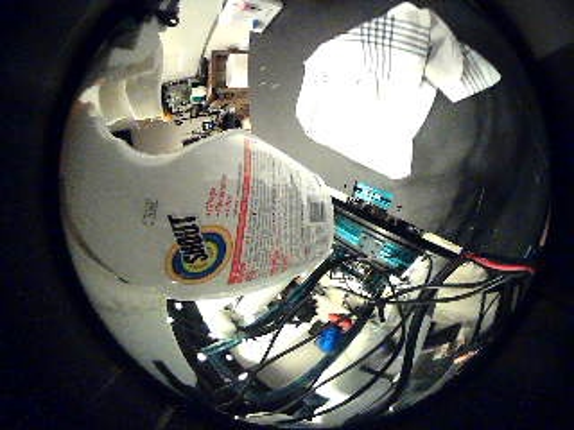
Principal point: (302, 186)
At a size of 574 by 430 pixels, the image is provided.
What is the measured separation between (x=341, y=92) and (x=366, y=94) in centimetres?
5.5

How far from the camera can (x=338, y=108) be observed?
0.854ft

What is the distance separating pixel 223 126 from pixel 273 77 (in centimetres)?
320.5

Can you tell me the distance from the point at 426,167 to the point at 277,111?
1.474 ft

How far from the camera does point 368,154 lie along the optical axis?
249 millimetres

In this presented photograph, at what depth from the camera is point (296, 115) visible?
36.8 centimetres

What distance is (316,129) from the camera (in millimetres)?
317

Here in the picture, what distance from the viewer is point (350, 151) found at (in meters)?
0.278

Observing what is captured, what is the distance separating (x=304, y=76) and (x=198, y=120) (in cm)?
533.8

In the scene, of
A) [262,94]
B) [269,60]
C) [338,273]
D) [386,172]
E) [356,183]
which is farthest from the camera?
[338,273]

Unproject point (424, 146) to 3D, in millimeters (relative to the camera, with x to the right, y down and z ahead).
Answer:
(205, -61, 180)

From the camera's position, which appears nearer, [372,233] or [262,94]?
[372,233]

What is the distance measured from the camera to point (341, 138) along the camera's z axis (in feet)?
0.925

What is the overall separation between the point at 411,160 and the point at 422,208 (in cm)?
9.9

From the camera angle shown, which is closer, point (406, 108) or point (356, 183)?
point (406, 108)

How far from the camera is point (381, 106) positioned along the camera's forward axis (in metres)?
0.198

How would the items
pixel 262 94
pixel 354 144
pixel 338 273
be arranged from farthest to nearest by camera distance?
pixel 338 273 > pixel 262 94 > pixel 354 144

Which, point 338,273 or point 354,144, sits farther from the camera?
point 338,273

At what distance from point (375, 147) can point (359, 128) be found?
50 mm

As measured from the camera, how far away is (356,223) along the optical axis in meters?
0.436

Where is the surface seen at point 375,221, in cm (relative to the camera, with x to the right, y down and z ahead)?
(22.8, 13.0, 39.9)

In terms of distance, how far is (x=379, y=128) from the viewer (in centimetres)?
21.6

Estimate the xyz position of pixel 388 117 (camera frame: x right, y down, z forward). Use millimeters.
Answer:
(144, -111, 197)
